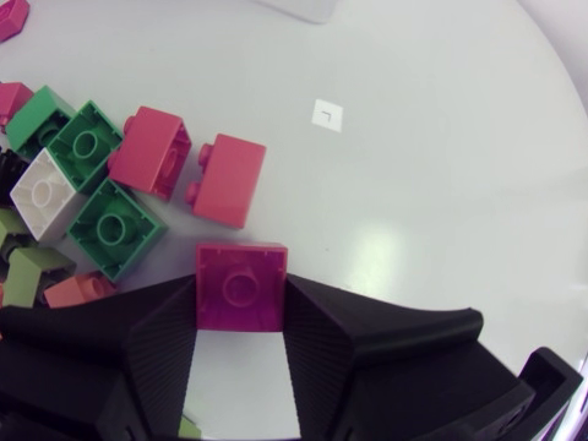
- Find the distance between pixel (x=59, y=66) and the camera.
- Roughly 10.6 cm.
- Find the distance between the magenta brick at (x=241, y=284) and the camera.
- Roughly 9.2 cm.
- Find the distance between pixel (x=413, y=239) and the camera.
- Roughly 14.7 cm.
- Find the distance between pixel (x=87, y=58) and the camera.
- Roughly 11.1 cm.
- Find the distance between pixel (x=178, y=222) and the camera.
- Roughly 12.0 cm.
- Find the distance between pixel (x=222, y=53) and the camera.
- Roughly 13.0 cm.
